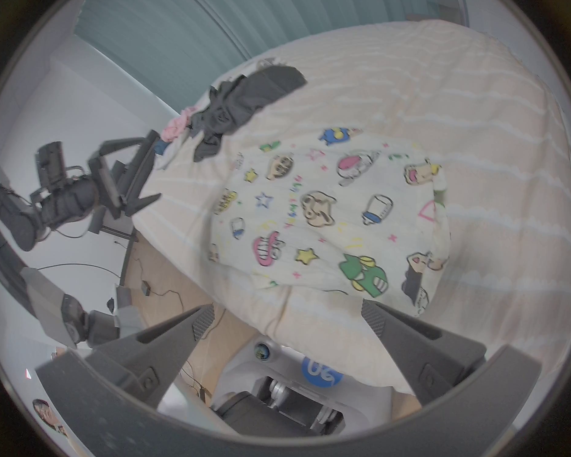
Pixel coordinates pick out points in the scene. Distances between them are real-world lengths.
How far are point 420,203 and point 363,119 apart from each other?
0.643 feet

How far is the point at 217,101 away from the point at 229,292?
21.28 inches

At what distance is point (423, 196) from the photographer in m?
0.120

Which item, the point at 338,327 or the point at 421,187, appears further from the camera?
the point at 338,327

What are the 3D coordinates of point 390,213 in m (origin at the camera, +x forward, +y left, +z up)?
(0.137, -0.103, 0.015)

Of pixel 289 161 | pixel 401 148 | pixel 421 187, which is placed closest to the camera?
pixel 421 187

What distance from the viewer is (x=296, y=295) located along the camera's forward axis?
19.1cm

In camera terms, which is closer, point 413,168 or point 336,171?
point 413,168

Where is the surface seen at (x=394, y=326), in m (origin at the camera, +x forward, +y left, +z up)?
(0.058, -0.052, -0.046)

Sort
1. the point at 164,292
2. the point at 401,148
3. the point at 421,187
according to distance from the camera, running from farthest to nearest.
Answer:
the point at 164,292 > the point at 401,148 > the point at 421,187

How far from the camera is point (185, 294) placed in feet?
3.102

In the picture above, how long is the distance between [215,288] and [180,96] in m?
2.582

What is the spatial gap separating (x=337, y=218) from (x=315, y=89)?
36.7 cm

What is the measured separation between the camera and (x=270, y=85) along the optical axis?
1.175 ft

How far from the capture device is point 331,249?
0.167m

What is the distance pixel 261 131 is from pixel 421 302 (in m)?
0.422

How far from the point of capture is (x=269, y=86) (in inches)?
14.15

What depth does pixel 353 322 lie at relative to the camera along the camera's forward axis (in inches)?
6.06

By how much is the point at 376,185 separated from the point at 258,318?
229 millimetres

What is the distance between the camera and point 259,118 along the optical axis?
0.371 m

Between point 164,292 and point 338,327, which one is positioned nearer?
point 338,327

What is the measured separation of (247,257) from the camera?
0.204 m

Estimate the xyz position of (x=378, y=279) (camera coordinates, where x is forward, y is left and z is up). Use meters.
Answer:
(0.134, -0.089, -0.049)
